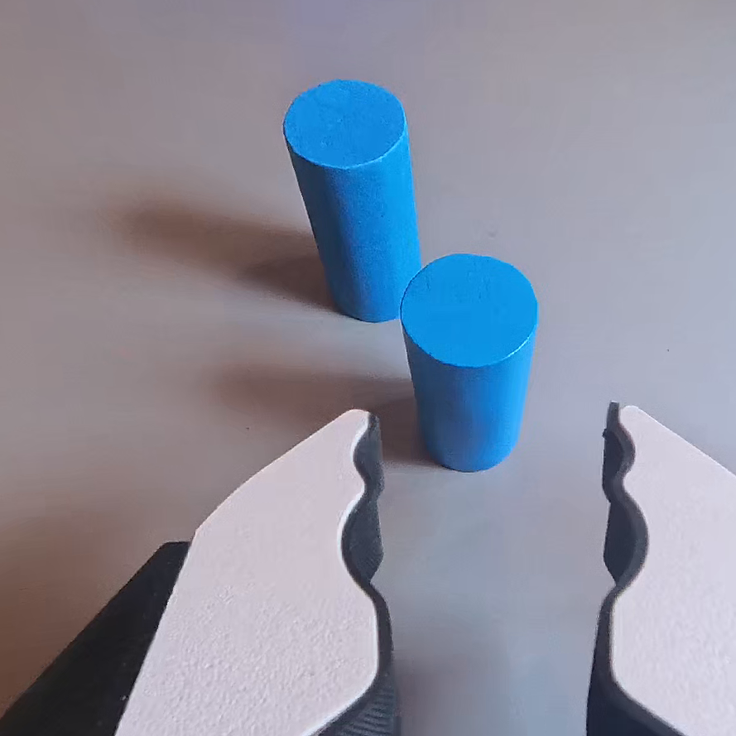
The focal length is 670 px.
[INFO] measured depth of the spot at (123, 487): 20.0 cm
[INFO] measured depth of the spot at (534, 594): 16.8 cm
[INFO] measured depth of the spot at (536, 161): 24.5 cm
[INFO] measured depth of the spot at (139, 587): 8.9 cm
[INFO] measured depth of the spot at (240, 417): 20.7 cm
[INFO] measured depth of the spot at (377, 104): 17.7 cm
